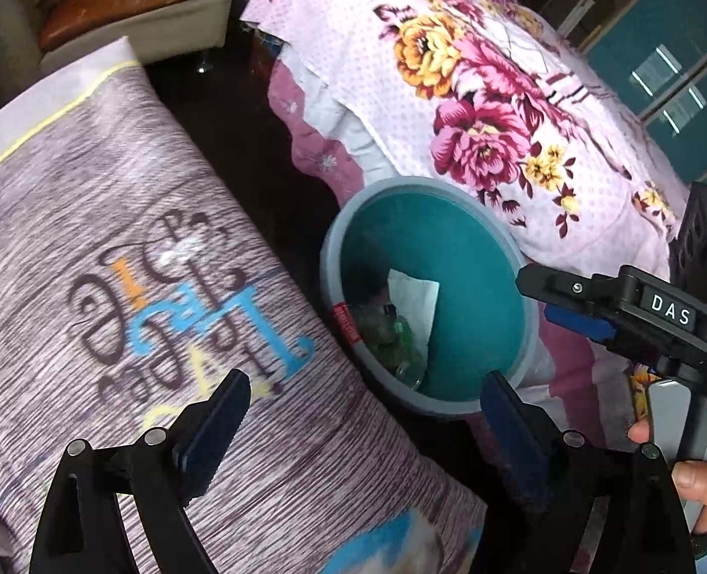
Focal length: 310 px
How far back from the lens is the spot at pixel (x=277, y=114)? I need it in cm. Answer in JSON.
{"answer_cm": 59.8}

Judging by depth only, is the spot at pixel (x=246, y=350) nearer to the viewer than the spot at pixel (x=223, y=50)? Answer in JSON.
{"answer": true}

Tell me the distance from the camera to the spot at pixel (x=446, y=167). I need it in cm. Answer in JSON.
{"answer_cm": 33.9}

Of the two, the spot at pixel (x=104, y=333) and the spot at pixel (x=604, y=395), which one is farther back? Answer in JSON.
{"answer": "spot at pixel (x=604, y=395)"}

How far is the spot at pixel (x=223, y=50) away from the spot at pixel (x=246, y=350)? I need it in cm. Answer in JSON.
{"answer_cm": 124.4}

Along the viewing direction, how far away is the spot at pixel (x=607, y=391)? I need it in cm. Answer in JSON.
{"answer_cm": 26.9}

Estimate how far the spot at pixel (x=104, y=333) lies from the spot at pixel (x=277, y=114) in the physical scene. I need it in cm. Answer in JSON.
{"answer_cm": 62.6}

